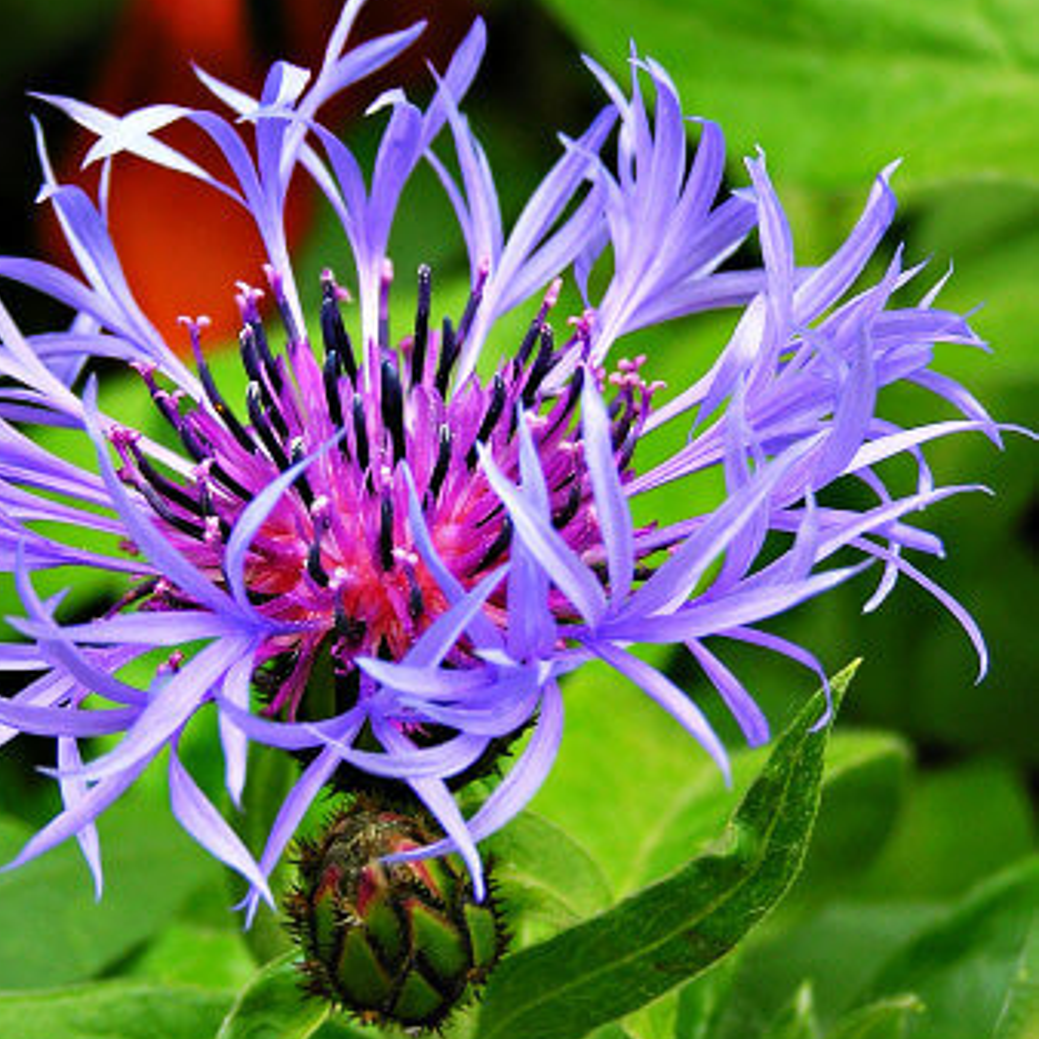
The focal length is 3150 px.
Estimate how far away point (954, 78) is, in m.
0.229
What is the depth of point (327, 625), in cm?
17.5
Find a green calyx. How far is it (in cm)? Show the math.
Location: (391, 920)
Edge pixels: (330, 822), (450, 1012)
Span in the image = sqrt((450 - 330)**2 + (1012 - 822)**2) = 225 px
True span ~ 1.2 cm
Distance = focal length * true span / span in the image = 3150 * 1.2 / 225 = 16.8 cm
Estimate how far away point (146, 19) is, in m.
0.292
